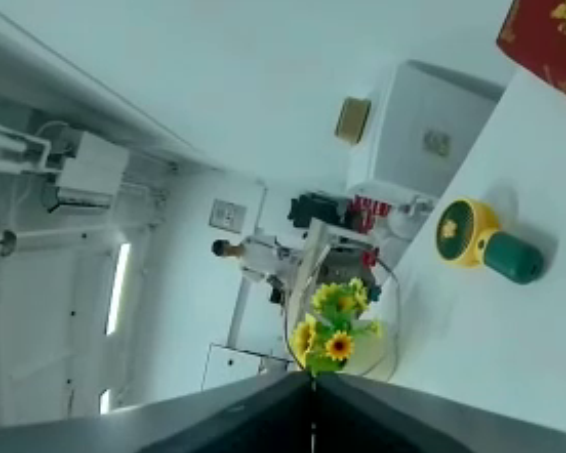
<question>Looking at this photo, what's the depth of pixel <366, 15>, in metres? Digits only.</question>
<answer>0.51</answer>
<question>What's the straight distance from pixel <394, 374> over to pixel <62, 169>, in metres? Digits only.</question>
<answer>2.93</answer>
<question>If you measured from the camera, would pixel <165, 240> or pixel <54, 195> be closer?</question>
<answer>pixel <54, 195></answer>
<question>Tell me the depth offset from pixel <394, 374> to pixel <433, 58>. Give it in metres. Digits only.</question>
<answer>0.16</answer>
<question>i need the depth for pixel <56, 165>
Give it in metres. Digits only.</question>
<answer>2.38</answer>
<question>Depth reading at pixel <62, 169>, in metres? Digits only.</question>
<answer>2.39</answer>
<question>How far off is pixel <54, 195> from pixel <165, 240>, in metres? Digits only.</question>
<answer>1.81</answer>
